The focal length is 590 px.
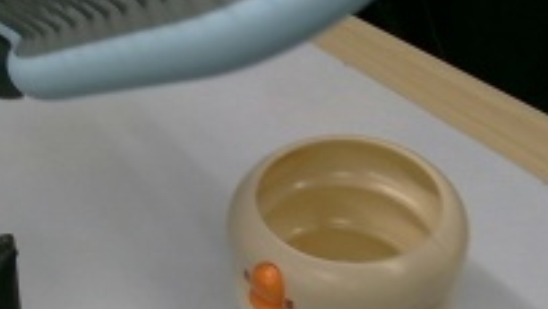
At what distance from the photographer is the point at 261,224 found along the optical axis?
0.234m

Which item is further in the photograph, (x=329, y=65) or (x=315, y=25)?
(x=329, y=65)

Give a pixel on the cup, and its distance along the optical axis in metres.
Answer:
[345, 272], 0.217 metres

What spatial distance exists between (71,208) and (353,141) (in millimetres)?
211

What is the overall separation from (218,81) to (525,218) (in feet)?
0.877

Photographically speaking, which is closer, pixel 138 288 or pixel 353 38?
pixel 138 288

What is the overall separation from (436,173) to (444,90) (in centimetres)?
28.5

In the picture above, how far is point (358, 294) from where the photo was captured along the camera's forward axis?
8.57 inches

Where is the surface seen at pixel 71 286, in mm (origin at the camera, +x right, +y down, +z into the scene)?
(-121, 78, 337)

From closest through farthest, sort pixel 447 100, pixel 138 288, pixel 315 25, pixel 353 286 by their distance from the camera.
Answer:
pixel 315 25 < pixel 353 286 < pixel 138 288 < pixel 447 100

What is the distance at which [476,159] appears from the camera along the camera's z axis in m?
0.419

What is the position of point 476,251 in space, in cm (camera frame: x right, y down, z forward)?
(12.1, 5.9, 35.2)

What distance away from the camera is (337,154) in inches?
11.13

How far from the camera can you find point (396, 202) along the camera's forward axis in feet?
0.905

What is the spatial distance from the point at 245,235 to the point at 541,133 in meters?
0.328

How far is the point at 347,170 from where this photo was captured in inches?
11.25

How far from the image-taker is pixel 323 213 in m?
0.291

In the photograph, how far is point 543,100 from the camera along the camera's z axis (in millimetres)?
1503
